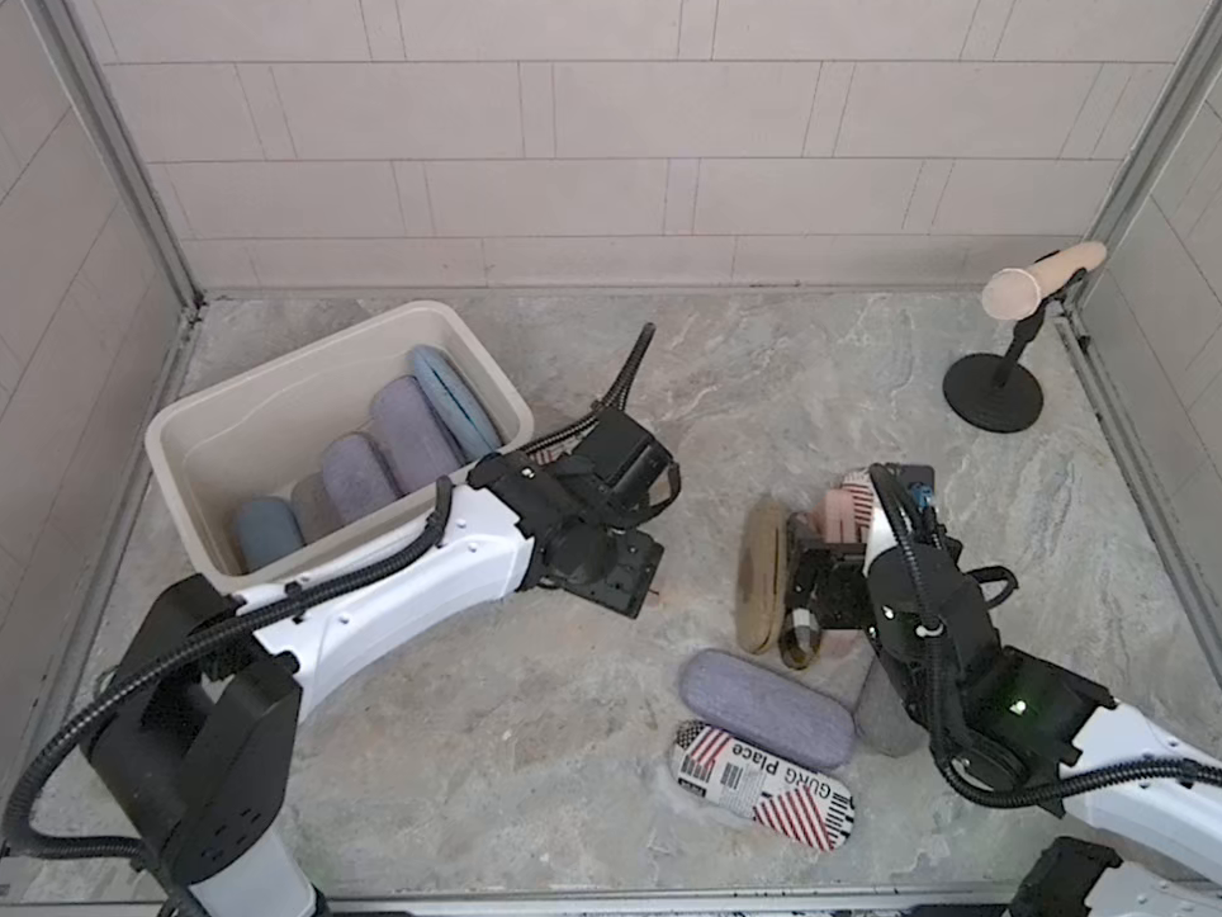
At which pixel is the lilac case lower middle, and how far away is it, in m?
(355, 477), 0.952 m
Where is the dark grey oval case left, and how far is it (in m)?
(315, 506), 0.973 m
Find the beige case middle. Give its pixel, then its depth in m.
(763, 611), 0.879 m
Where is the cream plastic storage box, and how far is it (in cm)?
(250, 436), 91.5 cm
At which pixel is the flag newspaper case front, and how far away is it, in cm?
(728, 773), 80.9 cm
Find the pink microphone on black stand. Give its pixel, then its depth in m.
(988, 391), 1.104 m
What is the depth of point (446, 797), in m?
0.825
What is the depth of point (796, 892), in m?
0.794
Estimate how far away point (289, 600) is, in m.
0.469
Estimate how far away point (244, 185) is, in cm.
113.6
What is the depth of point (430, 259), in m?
1.224
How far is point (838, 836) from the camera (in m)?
0.784
